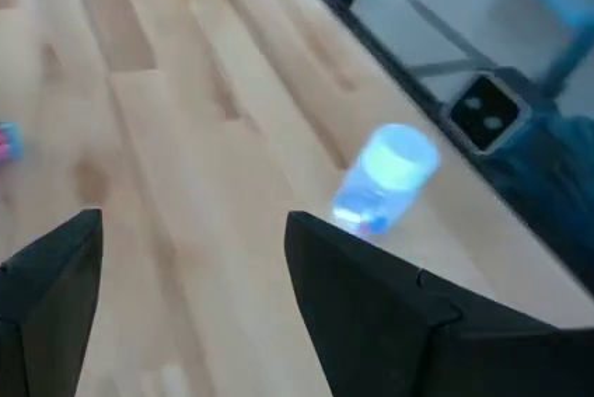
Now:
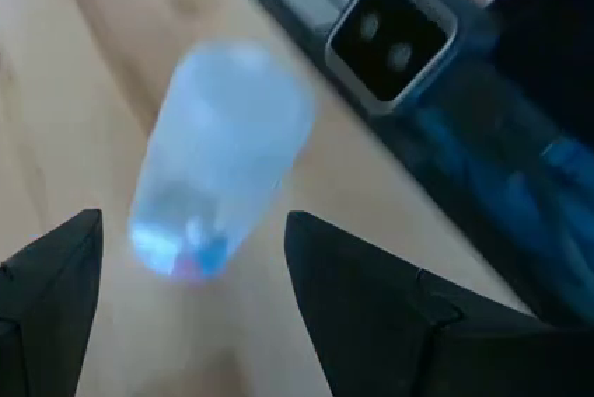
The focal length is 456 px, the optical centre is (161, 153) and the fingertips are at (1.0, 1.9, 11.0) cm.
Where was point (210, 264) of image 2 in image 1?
[377, 229]
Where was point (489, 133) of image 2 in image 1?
[550, 171]
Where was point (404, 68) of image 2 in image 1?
[495, 130]
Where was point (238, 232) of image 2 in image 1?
[392, 216]
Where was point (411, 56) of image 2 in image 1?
[500, 125]
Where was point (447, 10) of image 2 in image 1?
[521, 99]
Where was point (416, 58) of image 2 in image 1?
[503, 125]
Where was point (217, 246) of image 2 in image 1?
[381, 222]
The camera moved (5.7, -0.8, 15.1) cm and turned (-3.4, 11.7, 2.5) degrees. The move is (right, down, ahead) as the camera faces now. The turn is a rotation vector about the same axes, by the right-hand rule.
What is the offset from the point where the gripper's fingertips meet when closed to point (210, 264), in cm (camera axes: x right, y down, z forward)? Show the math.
Match in image 1: (377, 229)
Lens distortion: small
With the camera's turn undone = (377, 229) rotated by (3.4, -11.7, -2.5) degrees = (273, 190)
Parallax in y = 190 - 264 = -74 px
Pixels from centre = 190 - 153 = 37 px
Depth = (focal length * move down - pixels from centre * move ahead) / parallax = (456 * (-0.8) - 37 * 15.1) / (-74) = (-364.8 - 558.7) / (-74) = -923.5 / (-74) = 12.5 cm
Right of the camera = (x - centre x) * depth / focal length = (210 - 161) * 12.5 / 456 = 1.3 cm
Down from the camera = (y - centre y) * depth / focal length = (264 - 153) * 12.5 / 456 = 3.0 cm
Offset = (right, down, depth) - fingertips = (1.3, 3.0, 12.5) - (1.0, 1.9, 11.0) = (0.3, 1.1, 1.5) cm
Between the fingers? maybe
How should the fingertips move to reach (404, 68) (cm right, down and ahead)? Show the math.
Match in image 1: (495, 130)
Lens distortion: small, but there's too little parallax to triangulate reliably
Depth by eye: about 17.3 cm
Right of the camera = (x - centre x) * depth / focal length = (404 - 161) * 17.3 / 456 = 9.2 cm
Down from the camera = (y - centre y) * depth / focal length = (68 - 153) * 17.3 / 456 = -3.2 cm
Offset = (right, down, depth) - fingertips = (9.2, -3.2, 17.3) - (1.0, 1.9, 11.0) = (8.2, -5.1, 6.3) cm
Between the fingers? no
